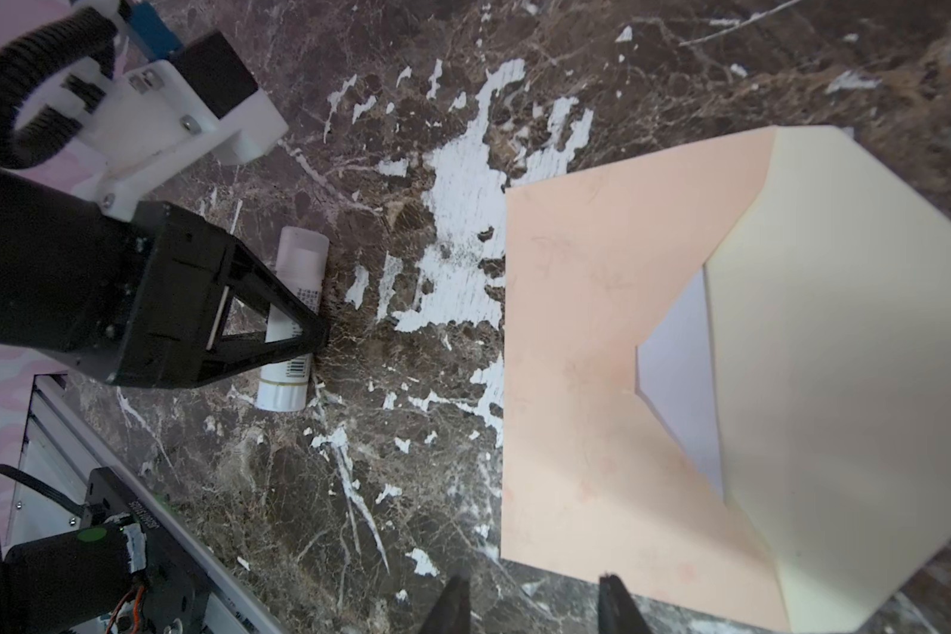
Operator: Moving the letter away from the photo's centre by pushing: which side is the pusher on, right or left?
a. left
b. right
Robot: a. left
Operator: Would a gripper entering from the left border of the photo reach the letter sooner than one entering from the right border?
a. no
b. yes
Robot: a. no
